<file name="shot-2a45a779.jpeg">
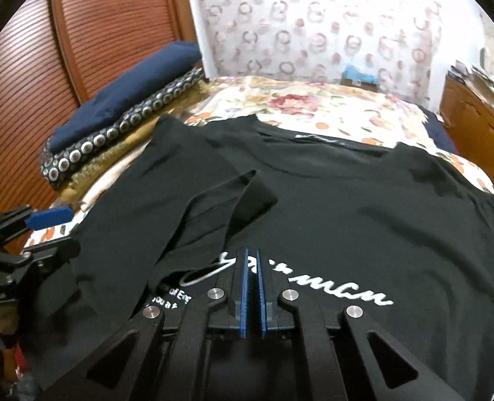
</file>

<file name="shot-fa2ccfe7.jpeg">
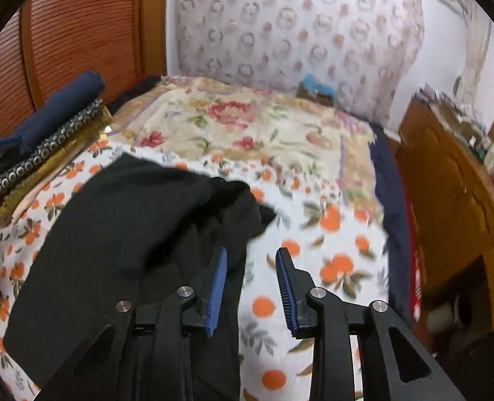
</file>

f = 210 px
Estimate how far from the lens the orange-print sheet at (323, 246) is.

The estimated depth of the orange-print sheet at (323, 246) from the camera is 22.1 centimetres.

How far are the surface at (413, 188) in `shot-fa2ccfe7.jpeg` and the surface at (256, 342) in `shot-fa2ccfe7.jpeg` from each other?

The distance separating the surface at (413, 188) in `shot-fa2ccfe7.jpeg` and the surface at (256, 342) in `shot-fa2ccfe7.jpeg` is roughly 168.4 centimetres.

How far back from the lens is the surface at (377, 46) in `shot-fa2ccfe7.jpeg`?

The camera depth at the surface at (377, 46) in `shot-fa2ccfe7.jpeg` is 111.3 centimetres.

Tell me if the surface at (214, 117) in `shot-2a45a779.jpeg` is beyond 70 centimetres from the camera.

No

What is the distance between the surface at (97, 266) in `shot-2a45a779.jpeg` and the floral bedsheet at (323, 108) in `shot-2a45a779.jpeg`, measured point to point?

The Euclidean distance from the surface at (97, 266) in `shot-2a45a779.jpeg` to the floral bedsheet at (323, 108) in `shot-2a45a779.jpeg` measures 104.1 centimetres.

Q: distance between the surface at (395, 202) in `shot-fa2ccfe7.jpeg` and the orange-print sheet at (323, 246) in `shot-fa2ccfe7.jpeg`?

The Euclidean distance from the surface at (395, 202) in `shot-fa2ccfe7.jpeg` to the orange-print sheet at (323, 246) in `shot-fa2ccfe7.jpeg` measures 65.7 centimetres.

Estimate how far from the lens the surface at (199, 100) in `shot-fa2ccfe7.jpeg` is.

Measured from the camera, the surface at (199, 100) in `shot-fa2ccfe7.jpeg` is 105.6 centimetres away.

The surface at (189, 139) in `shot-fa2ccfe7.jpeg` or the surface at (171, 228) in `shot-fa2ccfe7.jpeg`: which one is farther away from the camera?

Comparing the surface at (171, 228) in `shot-fa2ccfe7.jpeg` and the surface at (189, 139) in `shot-fa2ccfe7.jpeg`, the more distant object is the surface at (189, 139) in `shot-fa2ccfe7.jpeg`.

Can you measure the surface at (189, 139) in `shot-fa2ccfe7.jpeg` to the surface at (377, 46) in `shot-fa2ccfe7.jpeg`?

Between the surface at (189, 139) in `shot-fa2ccfe7.jpeg` and the surface at (377, 46) in `shot-fa2ccfe7.jpeg`, the distance is 171.2 centimetres.

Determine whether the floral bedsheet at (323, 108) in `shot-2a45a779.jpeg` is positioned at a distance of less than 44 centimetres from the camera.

No

